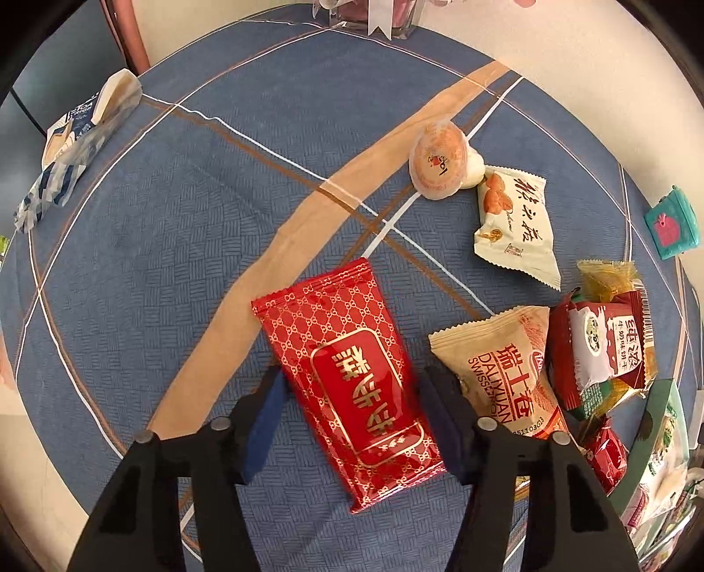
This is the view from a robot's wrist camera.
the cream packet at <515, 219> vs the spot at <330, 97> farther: spot at <330, 97>
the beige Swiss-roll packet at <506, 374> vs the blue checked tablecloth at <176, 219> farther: blue checked tablecloth
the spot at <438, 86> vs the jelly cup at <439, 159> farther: spot at <438, 86>
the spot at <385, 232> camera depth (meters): 0.14
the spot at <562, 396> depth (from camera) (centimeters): 9
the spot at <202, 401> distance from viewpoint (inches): 4
